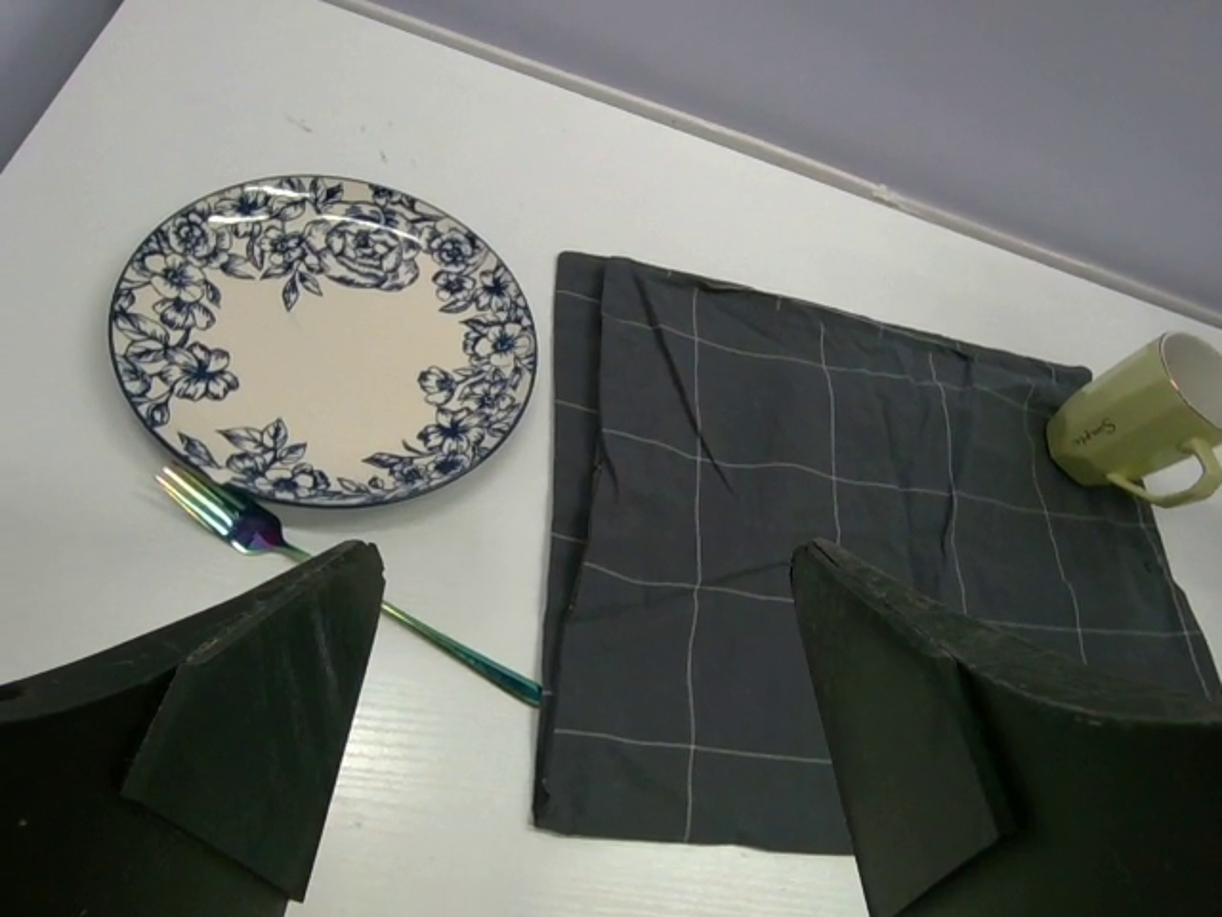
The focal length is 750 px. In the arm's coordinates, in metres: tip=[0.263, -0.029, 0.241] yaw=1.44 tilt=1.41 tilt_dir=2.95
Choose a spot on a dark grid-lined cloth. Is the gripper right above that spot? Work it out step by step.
Dark grid-lined cloth: at (739, 425)
Where the gripper would land: (445, 742)
Gap right in the image ≈ 0.165 m
Gap up in the image ≈ 0.199 m
Image right, in the arm's axes = (cos(yaw), sin(yaw)) = (cos(1.44), sin(1.44)) = (0.130, 0.991)
Image up, in the arm's axes = (-sin(yaw), cos(yaw)) = (-0.991, 0.130)
Move = gap right * image right + gap up * image up = 0.165 * (0.130, 0.991) + 0.199 * (-0.991, 0.130) = (-0.176, 0.189) m
Goal = tip + move = (0.263, -0.029) + (-0.176, 0.189) = (0.087, 0.160) m
Length of the move = sqrt((-0.176)^2 + 0.189^2) = 0.258 m
Lined up (within 0.02 m)? 0.258 >= 0.02, so no
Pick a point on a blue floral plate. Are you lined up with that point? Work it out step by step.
Blue floral plate: at (325, 342)
Where the gripper would land: (445, 742)
Gap right in the image ≈ -0.087 m
Gap up in the image ≈ 0.203 m
Image right, in the arm's axes = (cos(yaw), sin(yaw)) = (cos(1.44), sin(1.44)) = (0.130, 0.991)
Image up, in the arm's axes = (-sin(yaw), cos(yaw)) = (-0.991, 0.130)
Move = gap right * image right + gap up * image up = -0.087 * (0.130, 0.991) + 0.203 * (-0.991, 0.130) = (-0.212, -0.060) m
Goal = tip + move = (0.263, -0.029) + (-0.212, -0.060) = (0.051, -0.089) m
Length of the move = sqrt((-0.212)^2 + (-0.060)^2) = 0.220 m
Lined up (within 0.02 m)? 0.220 >= 0.02, so no
